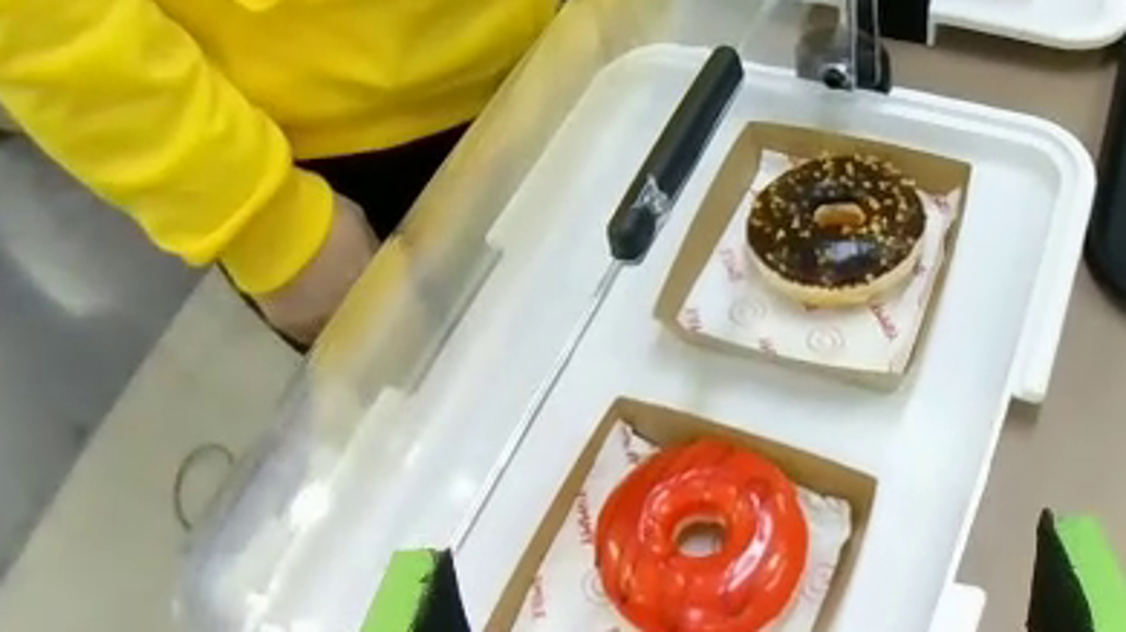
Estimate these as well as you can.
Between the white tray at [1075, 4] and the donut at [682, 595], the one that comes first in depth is the donut.
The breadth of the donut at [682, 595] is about 4 in.
